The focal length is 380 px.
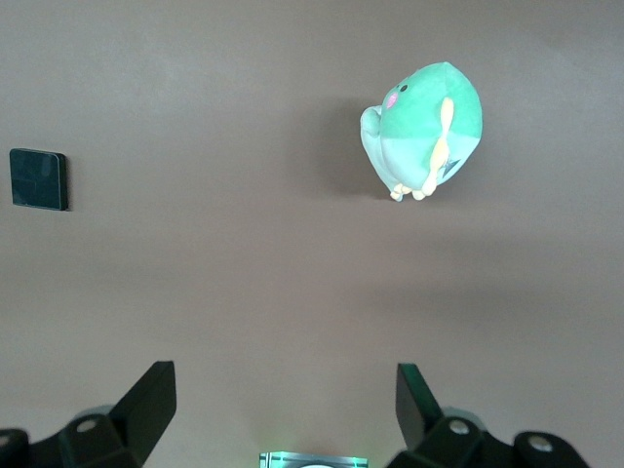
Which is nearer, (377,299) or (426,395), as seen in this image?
(426,395)

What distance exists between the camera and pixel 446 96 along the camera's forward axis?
35.6 centimetres

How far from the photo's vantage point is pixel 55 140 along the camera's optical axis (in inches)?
21.51

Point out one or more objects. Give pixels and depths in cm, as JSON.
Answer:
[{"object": "plush dinosaur", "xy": [424, 129], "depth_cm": 36.2}]

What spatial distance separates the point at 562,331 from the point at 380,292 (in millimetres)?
301

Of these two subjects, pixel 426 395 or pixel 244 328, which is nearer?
pixel 426 395

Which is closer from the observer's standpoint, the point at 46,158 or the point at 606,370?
the point at 46,158

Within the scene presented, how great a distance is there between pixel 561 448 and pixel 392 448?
65.8 cm

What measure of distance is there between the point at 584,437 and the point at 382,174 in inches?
23.14

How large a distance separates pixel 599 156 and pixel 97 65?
720mm

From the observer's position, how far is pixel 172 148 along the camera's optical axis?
54.6 centimetres

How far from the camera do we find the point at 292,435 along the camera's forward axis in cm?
65.9

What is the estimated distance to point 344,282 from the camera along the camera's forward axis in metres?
0.59

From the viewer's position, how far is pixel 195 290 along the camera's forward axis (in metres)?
0.60

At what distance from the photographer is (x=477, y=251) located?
1.881 ft

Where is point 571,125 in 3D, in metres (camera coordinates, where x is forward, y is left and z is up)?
(0.526, -0.362, 0.155)

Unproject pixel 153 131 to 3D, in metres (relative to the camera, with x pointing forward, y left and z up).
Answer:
(0.541, 0.232, 0.150)

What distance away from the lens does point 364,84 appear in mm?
520
